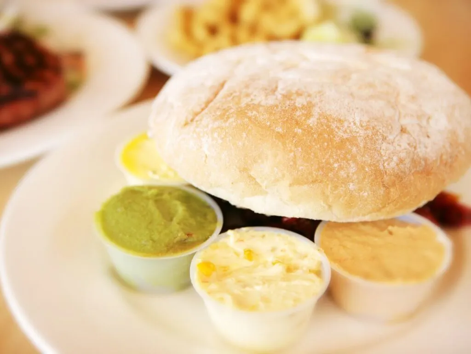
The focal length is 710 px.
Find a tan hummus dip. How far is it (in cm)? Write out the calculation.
Position in the image: (383, 250)
Endpoints: (320, 242), (444, 256)
Apparent size = sqrt((444 - 320)^2 + (256 - 242)^2) = 125 px
Real size: about 5.8 cm
Depth = focal length * real size / apparent size = 710 * 5.8 / 125 = 32.9 cm
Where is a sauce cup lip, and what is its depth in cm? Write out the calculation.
Position in the image: (266, 313)
Endpoints: (190, 276), (330, 273)
Apparent size = sqrt((330 - 190)^2 + (276 - 273)^2) = 140 px
Real size: about 6.1 cm
Depth = focal length * real size / apparent size = 710 * 6.1 / 140 = 30.9 cm
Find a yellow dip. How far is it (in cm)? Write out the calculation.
Position in the image: (260, 270)
Endpoints: (197, 268), (320, 272)
Apparent size = sqrt((320 - 197)^2 + (272 - 268)^2) = 123 px
Real size: about 5.4 cm
Depth = focal length * real size / apparent size = 710 * 5.4 / 123 = 31.2 cm
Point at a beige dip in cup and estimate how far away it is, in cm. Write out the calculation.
Position in the image: (384, 264)
Endpoints: (331, 268), (450, 260)
Apparent size = sqrt((450 - 331)^2 + (268 - 260)^2) = 119 px
Real size: about 5.5 cm
Depth = focal length * real size / apparent size = 710 * 5.5 / 119 = 32.8 cm
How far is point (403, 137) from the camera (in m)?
0.33
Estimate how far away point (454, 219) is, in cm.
37.4
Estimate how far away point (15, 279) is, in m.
0.33
